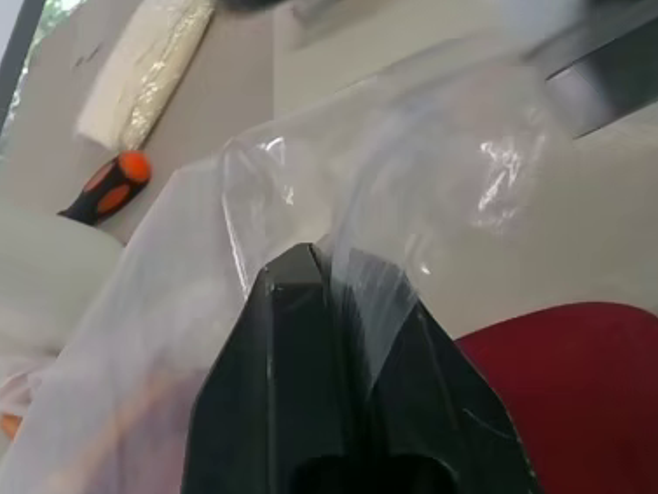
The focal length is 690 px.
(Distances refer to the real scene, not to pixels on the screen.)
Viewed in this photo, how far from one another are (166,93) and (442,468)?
0.380m

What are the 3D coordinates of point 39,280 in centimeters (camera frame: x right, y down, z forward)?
(-13.8, 1.6, 31.7)

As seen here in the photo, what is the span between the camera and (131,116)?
1.330 ft

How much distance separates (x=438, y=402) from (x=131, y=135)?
369mm

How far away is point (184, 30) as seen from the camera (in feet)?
1.342

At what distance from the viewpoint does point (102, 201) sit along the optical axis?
1.244ft

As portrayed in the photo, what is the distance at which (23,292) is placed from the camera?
1.016ft

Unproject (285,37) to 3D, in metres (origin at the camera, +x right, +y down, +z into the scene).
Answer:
(-0.023, -0.108, 0.351)

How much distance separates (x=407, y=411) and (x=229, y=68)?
341 mm

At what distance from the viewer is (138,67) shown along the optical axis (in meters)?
0.421

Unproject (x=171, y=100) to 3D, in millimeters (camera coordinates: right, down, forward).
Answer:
(-97, -90, 412)

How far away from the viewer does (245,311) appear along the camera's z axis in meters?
0.078

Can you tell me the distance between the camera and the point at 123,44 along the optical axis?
0.450 meters

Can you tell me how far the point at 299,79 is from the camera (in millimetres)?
325

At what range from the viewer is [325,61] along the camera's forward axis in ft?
1.034
